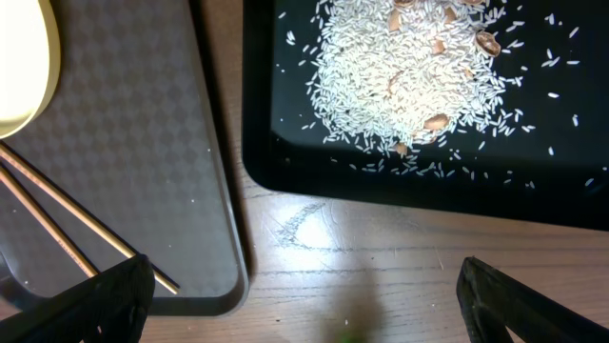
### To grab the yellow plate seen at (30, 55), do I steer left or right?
Left.

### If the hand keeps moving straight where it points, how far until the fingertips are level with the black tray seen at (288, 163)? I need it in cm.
Around 16.2 centimeters.

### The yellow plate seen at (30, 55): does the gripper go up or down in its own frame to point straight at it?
Up.

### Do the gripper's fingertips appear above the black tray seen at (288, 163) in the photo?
No.

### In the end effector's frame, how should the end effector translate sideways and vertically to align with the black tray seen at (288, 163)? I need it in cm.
Left: 1.2 centimeters, down: 2.9 centimeters.

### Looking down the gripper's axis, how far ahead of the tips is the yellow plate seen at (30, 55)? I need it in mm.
Around 198 millimeters.

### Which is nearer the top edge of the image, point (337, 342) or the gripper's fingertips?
The gripper's fingertips.

